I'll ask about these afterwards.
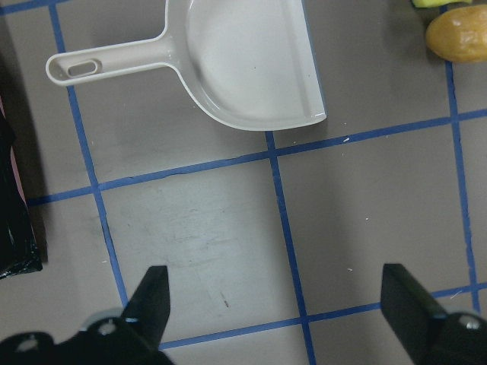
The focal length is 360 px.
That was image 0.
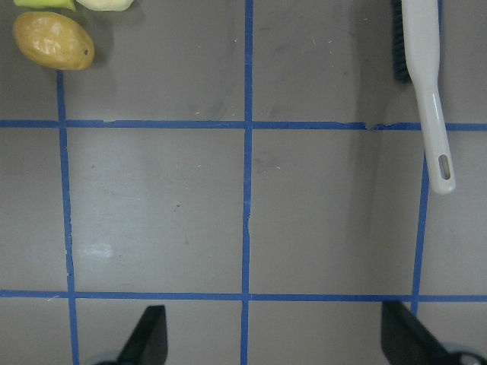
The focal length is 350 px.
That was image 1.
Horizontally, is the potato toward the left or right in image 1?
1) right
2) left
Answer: 2
